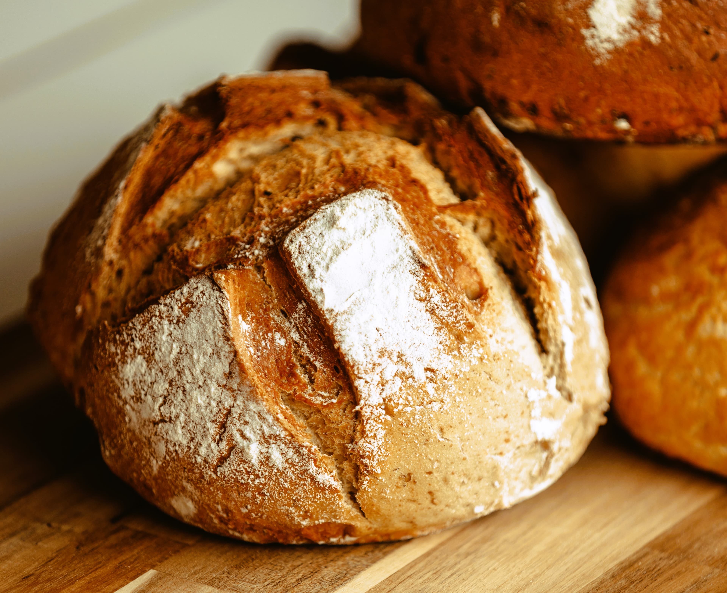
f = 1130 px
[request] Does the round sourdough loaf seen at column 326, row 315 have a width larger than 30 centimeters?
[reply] no
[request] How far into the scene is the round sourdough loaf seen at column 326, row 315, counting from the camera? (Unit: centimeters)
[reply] It's roughly 38.8 centimeters from the lens.
